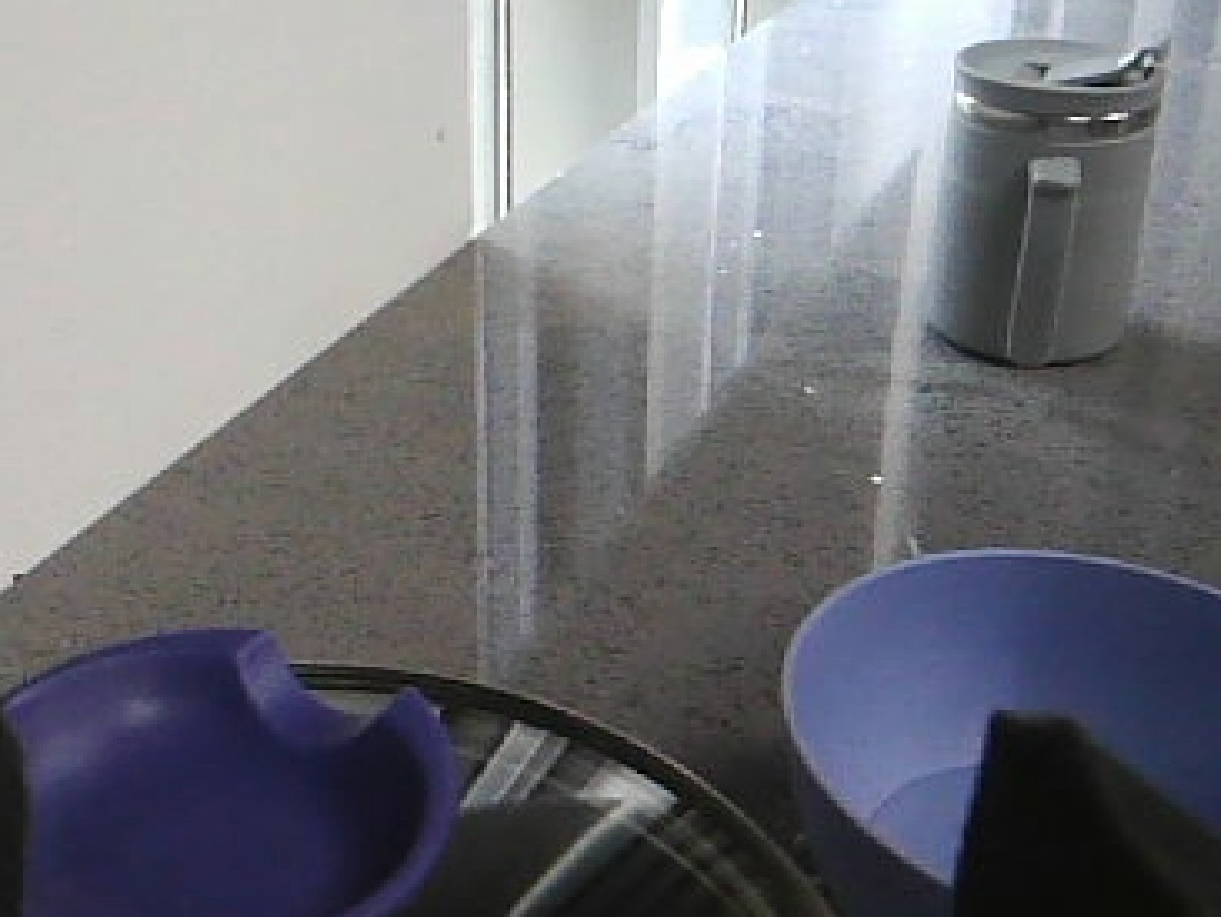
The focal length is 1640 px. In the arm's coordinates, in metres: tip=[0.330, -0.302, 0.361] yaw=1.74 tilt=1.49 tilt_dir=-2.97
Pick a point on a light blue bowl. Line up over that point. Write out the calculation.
Light blue bowl: pixel (1189, 681)
Where the gripper would land: below the picture
Offset right in the picture ≈ 0.179 m
Offset up in the picture ≈ 0.271 m
Picture right, in the arm's axes = (cos(yaw), sin(yaw)) = (cos(1.74), sin(1.74)) = (-0.168, 0.986)
Picture up, in the arm's axes = (-sin(yaw), cos(yaw)) = (-0.986, -0.168)
Move = offset right × picture right + offset up × picture up = 0.179 × (-0.168, 0.986) + 0.271 × (-0.986, -0.168) = (-0.297, 0.131) m
Target = tip + move = (0.330, -0.302) + (-0.297, 0.131) = (0.033, -0.171) m
Length of the move = √((-0.297)² + 0.131²) = 0.325 m
Lined up before the move (within 0.02 m)? 0.325 ≥ 0.02, so no
